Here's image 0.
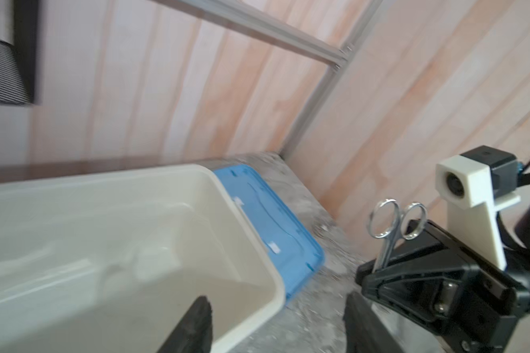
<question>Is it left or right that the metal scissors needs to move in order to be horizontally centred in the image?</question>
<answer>left</answer>
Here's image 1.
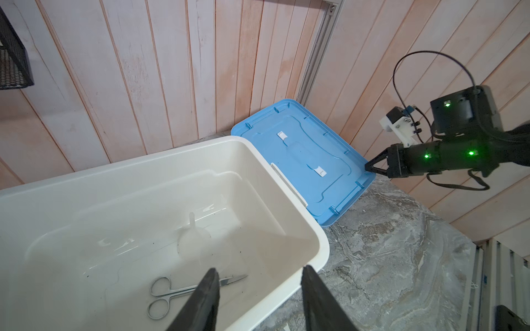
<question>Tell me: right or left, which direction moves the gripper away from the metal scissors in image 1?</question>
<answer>right</answer>
